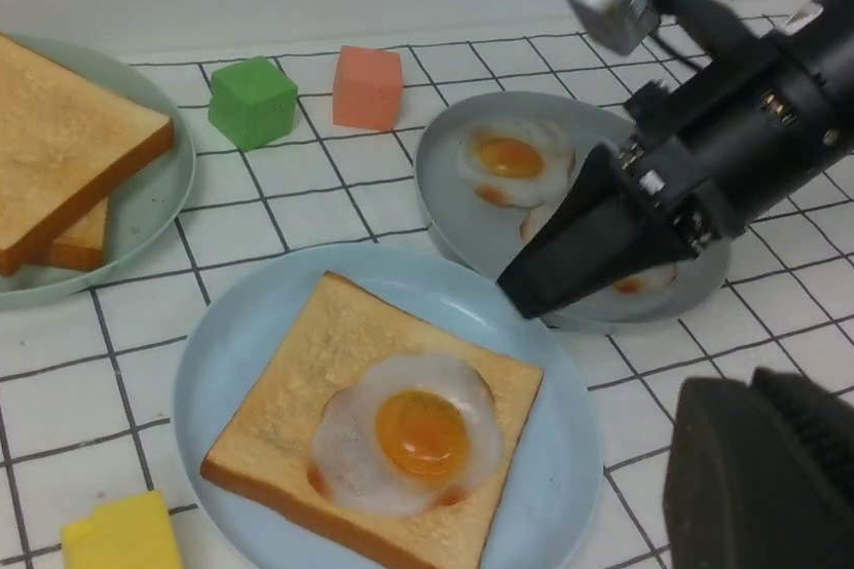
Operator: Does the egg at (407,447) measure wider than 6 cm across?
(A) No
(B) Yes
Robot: (B) Yes
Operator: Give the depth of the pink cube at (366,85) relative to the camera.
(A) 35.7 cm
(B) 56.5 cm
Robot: (B) 56.5 cm
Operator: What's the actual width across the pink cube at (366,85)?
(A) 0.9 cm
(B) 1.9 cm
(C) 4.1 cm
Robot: (C) 4.1 cm
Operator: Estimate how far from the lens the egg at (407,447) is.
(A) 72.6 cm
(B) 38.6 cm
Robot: (B) 38.6 cm
